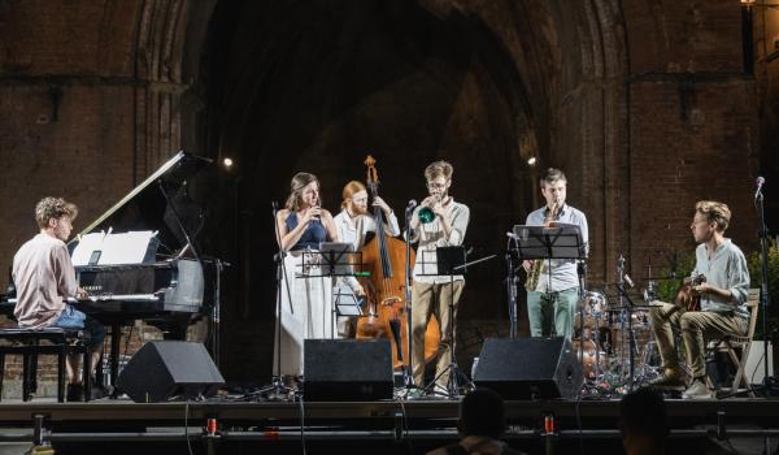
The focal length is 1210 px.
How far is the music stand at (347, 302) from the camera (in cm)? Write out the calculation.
Opposite edges: (348, 286), (348, 316)
Actual size ≈ 26.2 cm
Apparent size = 316 - 286 = 30 px
Distance = focal length · actual size / apparent size = 1210 · 26.2 / 30 = 1056.7 cm
